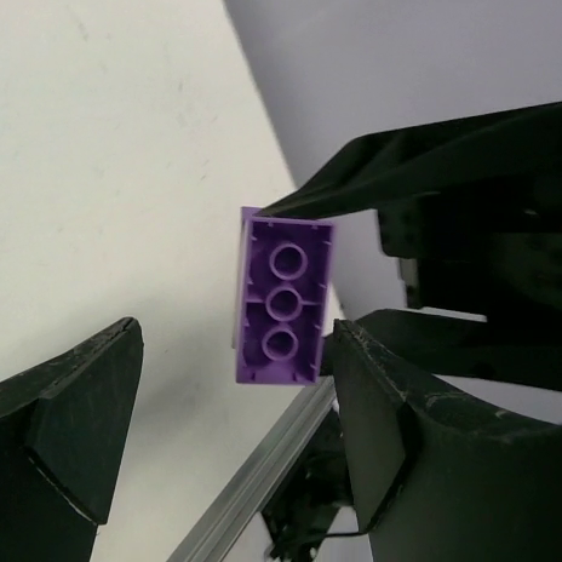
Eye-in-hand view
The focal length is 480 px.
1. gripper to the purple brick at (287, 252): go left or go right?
Right.
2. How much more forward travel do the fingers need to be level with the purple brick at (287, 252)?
About 0.035 m.
